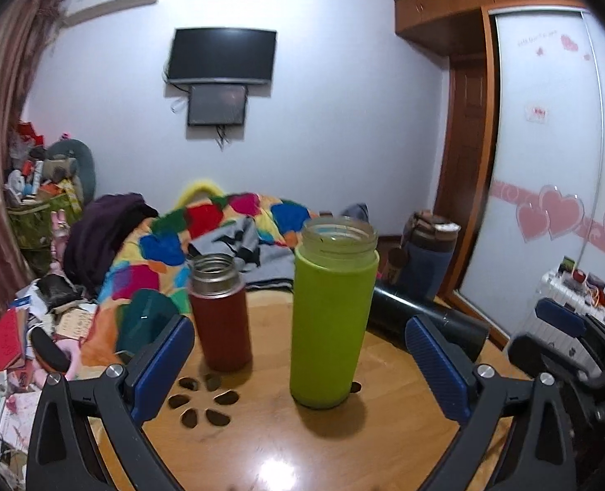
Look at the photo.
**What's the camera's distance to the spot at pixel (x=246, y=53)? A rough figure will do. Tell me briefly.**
I'd estimate 137 cm.

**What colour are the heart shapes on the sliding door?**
Pink

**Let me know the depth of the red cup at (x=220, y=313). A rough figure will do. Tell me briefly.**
Somewhere near 22 cm.

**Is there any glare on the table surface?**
Yes, a bright light reflection shows on the tabletop near the bottom of the picture.

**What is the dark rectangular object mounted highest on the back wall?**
A flat-screen TV

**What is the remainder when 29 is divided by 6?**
The remainder is 5, because 6 times 4 is 24 and 29 minus 24 is 5.

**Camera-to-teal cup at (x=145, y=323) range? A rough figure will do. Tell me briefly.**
23 cm, roughly.

